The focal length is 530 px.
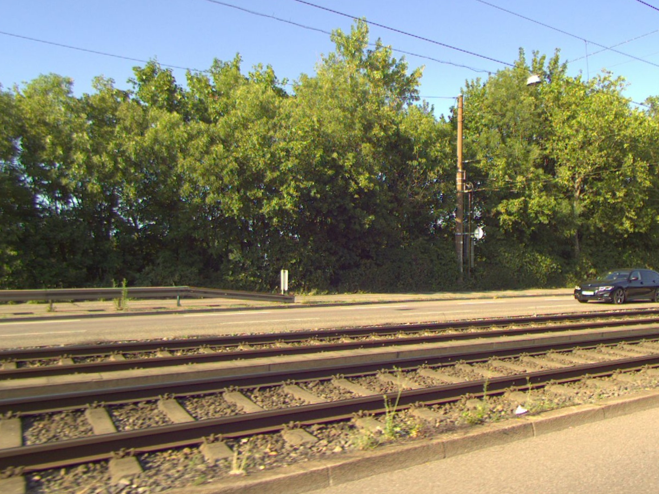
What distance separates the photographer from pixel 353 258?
31.7 m

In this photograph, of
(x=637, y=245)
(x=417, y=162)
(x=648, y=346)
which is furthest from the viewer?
(x=637, y=245)

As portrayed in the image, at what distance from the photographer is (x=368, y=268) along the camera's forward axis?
92.4ft

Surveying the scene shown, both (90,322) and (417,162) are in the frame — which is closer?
(90,322)

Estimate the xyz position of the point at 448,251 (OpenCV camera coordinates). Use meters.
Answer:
(7.25, 0.27, 32.08)

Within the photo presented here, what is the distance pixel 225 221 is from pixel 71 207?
6461 millimetres

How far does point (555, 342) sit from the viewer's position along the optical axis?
28.5 feet

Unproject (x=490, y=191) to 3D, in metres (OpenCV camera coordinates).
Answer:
(10.60, -3.54, 34.82)

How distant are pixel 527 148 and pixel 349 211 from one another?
694 inches

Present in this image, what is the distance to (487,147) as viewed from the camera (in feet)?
123

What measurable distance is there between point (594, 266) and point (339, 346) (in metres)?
37.2

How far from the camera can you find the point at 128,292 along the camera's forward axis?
1764 centimetres

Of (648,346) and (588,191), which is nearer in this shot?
(648,346)

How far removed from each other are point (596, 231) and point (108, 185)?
3510cm

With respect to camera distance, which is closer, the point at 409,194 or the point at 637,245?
the point at 409,194

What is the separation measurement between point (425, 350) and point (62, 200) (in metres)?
21.9

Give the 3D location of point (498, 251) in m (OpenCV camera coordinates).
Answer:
(11.08, 0.31, 34.50)

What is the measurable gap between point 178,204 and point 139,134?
11.3 feet

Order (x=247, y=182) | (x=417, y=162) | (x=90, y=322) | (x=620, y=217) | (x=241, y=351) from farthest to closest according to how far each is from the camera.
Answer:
1. (x=620, y=217)
2. (x=417, y=162)
3. (x=247, y=182)
4. (x=90, y=322)
5. (x=241, y=351)

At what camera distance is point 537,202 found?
35214 mm

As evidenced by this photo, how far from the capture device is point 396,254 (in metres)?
29.9

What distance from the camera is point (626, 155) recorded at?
36706mm

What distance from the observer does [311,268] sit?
26.1 meters
